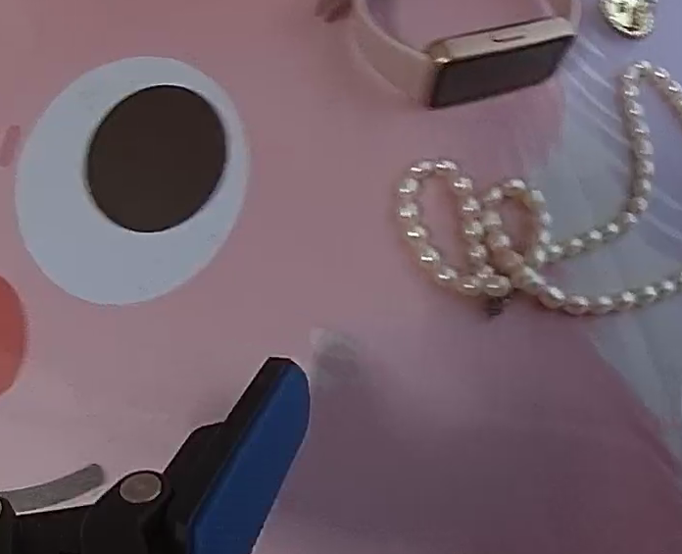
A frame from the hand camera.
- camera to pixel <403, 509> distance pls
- Roughly 0.138m.
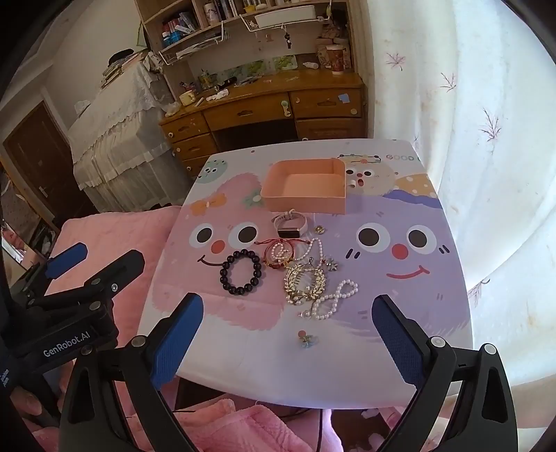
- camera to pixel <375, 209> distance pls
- Roughly 0.423m.
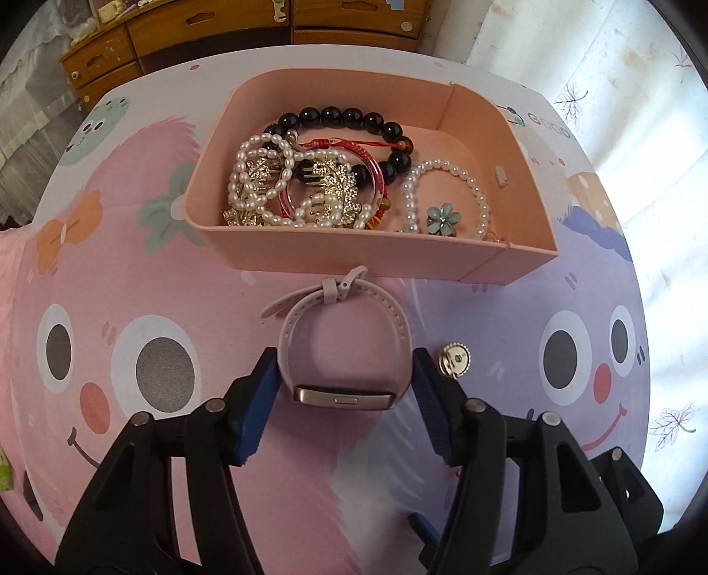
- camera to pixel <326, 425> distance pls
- Roughly 0.119m.
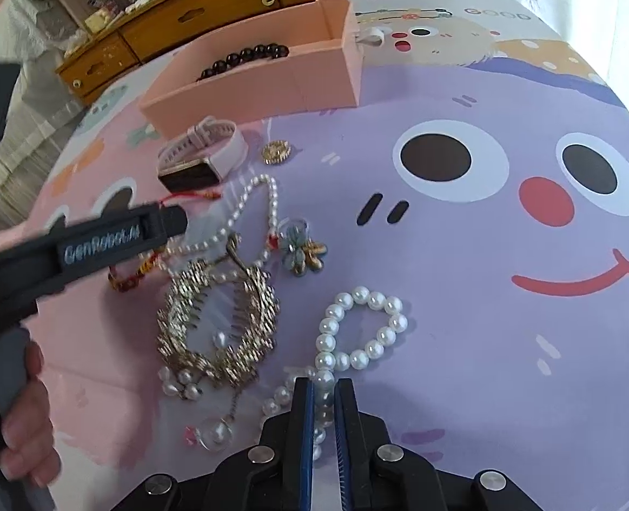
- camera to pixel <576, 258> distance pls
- Roughly 0.127m.
